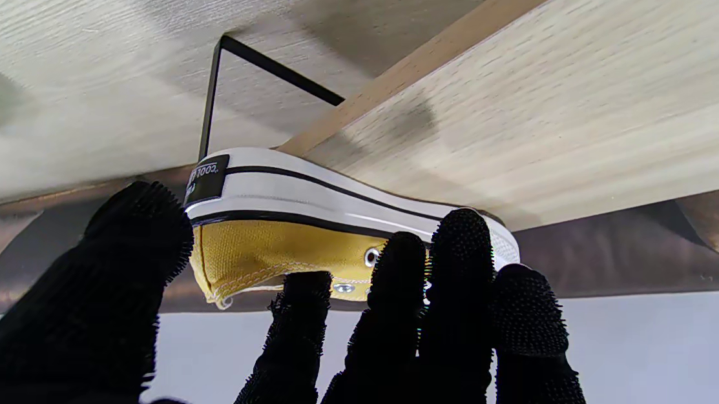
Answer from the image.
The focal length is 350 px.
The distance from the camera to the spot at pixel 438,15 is 0.283 metres.
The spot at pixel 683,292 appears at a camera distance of 0.278 metres.
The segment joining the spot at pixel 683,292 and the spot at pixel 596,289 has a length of 0.059 metres.
